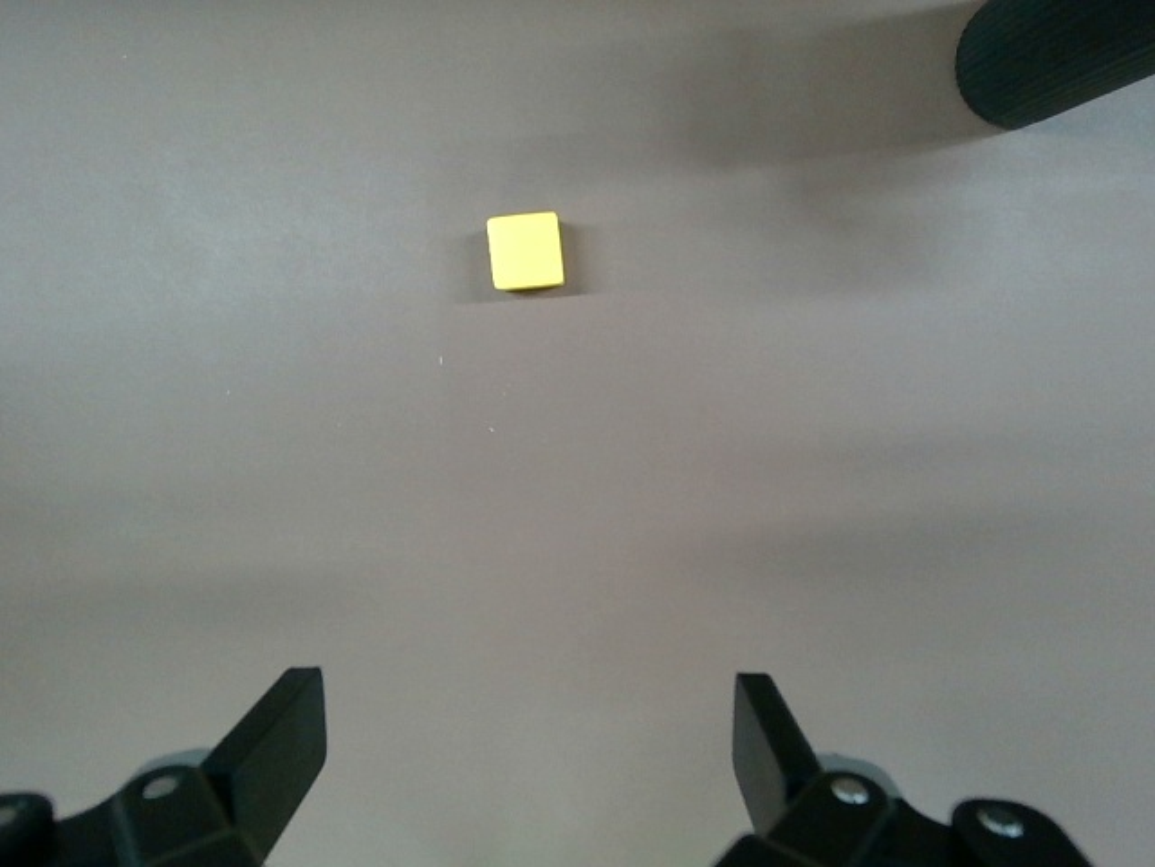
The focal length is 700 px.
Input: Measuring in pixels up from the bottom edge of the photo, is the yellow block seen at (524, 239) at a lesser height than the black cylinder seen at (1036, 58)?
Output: yes
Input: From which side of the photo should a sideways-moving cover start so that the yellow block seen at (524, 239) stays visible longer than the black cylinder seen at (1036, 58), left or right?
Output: right
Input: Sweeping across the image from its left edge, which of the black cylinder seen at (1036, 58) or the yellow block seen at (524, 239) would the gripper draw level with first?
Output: the yellow block
